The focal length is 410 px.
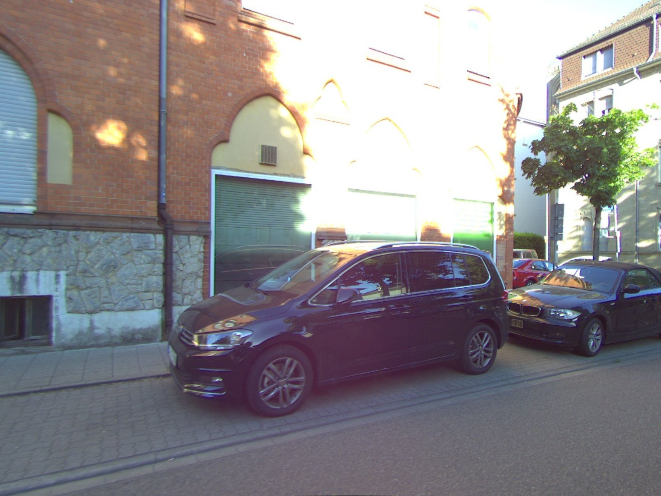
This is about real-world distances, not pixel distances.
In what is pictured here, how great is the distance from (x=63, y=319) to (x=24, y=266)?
2.79 feet

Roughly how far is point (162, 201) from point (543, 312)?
6413 mm

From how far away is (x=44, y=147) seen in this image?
235 inches

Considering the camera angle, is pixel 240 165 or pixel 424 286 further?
pixel 240 165

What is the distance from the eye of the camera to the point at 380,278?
16.9 feet

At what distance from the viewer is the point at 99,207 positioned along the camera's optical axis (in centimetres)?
623

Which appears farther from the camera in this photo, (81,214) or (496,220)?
(496,220)

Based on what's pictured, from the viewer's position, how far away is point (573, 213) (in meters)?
25.8

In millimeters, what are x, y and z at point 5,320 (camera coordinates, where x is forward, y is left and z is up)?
(5854, 4484, -963)

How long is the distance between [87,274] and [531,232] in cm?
3817

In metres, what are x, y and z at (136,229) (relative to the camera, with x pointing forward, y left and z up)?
(6.39, 2.95, 0.27)

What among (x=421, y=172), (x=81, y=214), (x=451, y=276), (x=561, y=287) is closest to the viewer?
(x=451, y=276)

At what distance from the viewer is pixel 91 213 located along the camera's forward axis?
6.17 metres

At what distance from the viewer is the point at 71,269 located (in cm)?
604

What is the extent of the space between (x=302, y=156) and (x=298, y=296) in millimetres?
4566

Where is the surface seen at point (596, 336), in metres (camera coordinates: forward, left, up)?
(6.34, -4.30, -1.37)

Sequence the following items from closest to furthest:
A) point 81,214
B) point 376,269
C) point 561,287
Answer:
point 376,269 → point 81,214 → point 561,287

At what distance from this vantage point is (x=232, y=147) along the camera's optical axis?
7.44m

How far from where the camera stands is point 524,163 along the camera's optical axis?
1435cm

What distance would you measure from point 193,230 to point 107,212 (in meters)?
1.29

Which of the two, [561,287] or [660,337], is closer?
[561,287]

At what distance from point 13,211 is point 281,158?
13.6 ft

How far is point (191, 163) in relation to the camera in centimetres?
710
